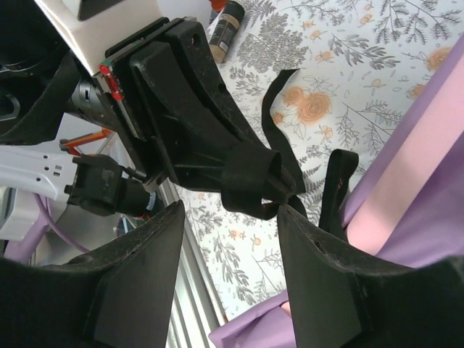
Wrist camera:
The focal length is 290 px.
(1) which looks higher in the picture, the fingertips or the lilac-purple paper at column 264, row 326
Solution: The fingertips
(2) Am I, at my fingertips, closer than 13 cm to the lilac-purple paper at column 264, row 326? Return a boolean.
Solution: False
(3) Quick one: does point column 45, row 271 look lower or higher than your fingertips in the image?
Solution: Lower
